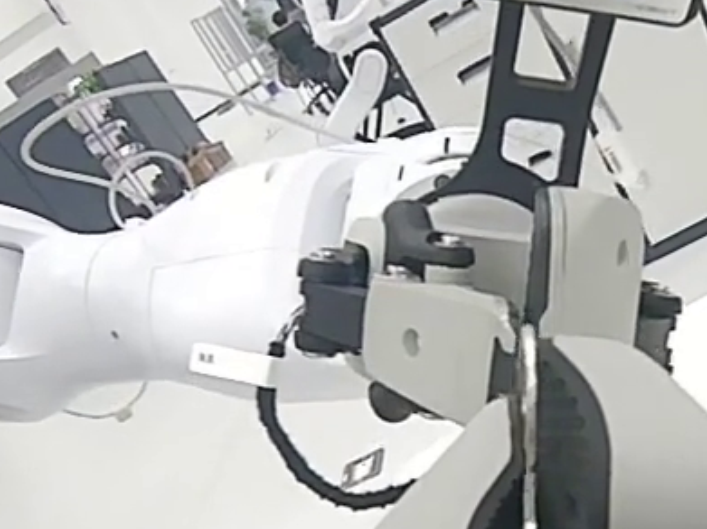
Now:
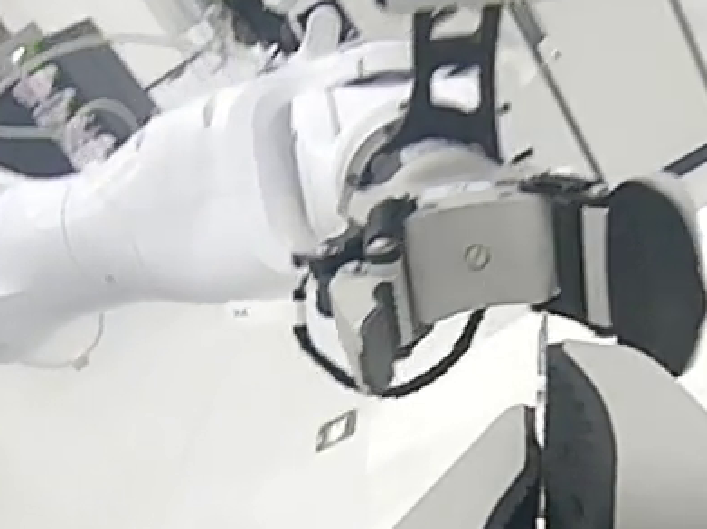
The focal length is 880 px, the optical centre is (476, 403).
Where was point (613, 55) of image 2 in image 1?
[657, 107]
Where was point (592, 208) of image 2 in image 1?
moved
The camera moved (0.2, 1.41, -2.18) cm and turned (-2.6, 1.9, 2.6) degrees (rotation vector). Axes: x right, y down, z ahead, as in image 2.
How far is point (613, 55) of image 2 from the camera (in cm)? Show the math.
Same point in image 1: (657, 107)
Lens distortion: small
Without the rotation = (657, 107) rotated by (2.6, -1.9, -2.6) degrees = (615, 56)
Parallax in x = 615 - 613 = 2 px, too small to triangulate
Depth ~ 224.4 cm
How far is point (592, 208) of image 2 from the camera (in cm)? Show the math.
Same point in image 1: it moved, so can't triangulate
Depth ~ 29.5 cm
